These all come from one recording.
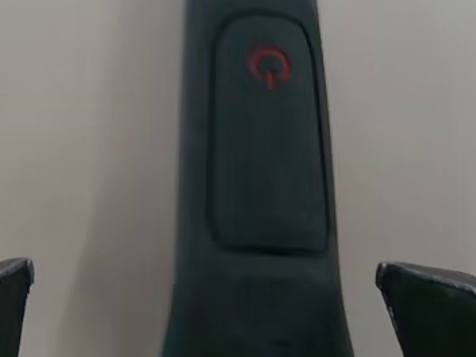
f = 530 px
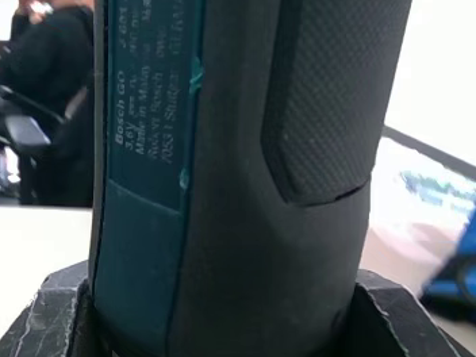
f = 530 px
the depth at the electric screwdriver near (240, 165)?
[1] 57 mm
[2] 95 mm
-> 1
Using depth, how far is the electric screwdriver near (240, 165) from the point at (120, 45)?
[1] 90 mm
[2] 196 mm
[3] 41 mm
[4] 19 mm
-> 4
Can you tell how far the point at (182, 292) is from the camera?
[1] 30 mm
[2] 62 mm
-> 2
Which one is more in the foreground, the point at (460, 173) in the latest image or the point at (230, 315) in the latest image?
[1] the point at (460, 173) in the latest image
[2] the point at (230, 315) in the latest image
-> 2
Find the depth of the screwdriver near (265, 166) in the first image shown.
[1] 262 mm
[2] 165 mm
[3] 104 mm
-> 3
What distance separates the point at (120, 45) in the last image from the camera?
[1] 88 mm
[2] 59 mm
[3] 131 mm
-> 2
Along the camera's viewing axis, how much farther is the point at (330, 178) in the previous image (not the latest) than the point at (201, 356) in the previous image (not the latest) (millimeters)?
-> 27 mm.
